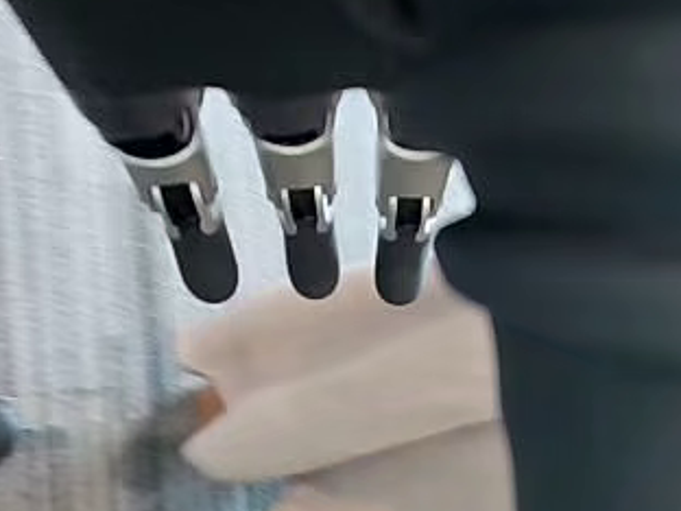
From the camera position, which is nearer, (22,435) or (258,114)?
(258,114)

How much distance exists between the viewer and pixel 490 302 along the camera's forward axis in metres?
0.07

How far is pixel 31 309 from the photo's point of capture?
1.836 ft

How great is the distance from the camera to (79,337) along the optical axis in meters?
0.57

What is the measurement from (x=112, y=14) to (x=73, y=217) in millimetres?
553

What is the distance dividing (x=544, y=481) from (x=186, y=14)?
0.07m

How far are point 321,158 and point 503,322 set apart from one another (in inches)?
3.54

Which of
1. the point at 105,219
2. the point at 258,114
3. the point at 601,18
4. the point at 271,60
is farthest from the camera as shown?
the point at 105,219

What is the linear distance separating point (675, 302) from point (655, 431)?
0.042ft

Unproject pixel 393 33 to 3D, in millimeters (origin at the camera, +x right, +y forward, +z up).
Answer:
(6, 72, 22)

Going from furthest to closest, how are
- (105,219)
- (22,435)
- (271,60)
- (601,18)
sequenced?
(105,219) → (22,435) → (271,60) → (601,18)

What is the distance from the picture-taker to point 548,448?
68 millimetres

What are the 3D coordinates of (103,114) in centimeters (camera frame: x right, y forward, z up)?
(-3.6, 10.8, 2.1)

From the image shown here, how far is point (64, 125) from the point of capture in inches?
24.04

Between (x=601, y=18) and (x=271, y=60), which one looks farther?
(x=271, y=60)

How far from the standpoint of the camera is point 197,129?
12.7cm

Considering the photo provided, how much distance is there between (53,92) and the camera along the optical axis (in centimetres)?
61.3

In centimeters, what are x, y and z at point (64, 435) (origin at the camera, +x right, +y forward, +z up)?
(-23.2, 54.3, -15.1)

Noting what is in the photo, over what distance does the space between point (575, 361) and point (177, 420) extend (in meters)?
0.56

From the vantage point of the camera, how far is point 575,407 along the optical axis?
0.212 feet

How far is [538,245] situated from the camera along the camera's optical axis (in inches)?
2.49

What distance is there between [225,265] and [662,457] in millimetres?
124
